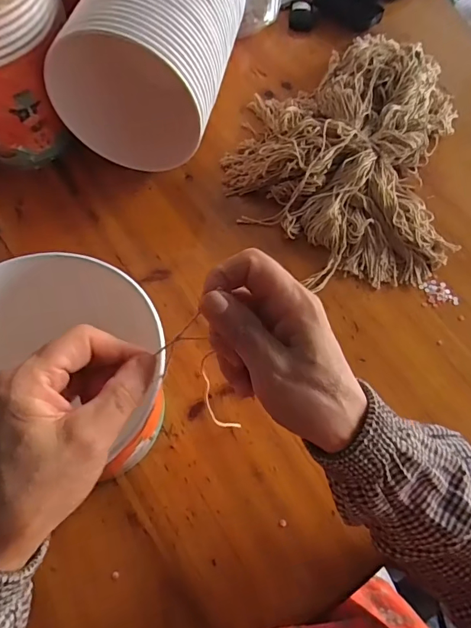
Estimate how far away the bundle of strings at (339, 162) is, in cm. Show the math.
Edge pixels: (370, 33), (372, 287)
True span ≈ 30.9 cm
Span in the image = √((372 − 370)² + (287 − 33)²) = 254 px
Focal length ≈ 430 px
Depth = focal length × true span ÷ span in the image = 430 × 30.9 ÷ 254 = 52.3 cm
